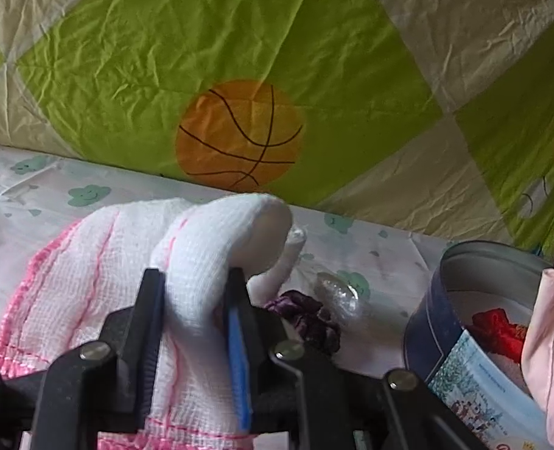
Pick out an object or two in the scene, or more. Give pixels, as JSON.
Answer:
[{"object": "clear wrapper", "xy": [337, 288]}, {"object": "tin", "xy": [501, 434]}]

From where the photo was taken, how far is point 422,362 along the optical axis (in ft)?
0.783

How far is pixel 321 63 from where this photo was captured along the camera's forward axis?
38.3cm

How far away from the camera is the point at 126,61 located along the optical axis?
37.2 centimetres

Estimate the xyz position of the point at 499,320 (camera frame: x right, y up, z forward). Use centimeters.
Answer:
(20.3, -8.8, 28.4)

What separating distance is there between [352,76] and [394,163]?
0.421ft

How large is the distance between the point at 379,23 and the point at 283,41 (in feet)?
0.374

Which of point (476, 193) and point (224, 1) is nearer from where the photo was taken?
point (224, 1)

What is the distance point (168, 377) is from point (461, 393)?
0.176m

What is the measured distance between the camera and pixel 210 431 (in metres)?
0.100

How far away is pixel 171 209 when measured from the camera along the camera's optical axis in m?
0.132

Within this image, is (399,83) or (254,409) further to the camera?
(399,83)

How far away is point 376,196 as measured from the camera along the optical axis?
0.489 metres

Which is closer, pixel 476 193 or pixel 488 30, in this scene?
pixel 488 30

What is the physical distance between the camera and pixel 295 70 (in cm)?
38.6

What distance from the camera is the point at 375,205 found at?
49.6 centimetres

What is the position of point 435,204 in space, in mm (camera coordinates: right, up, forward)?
(228, 23, 498)

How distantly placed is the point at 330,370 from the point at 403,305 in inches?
11.51
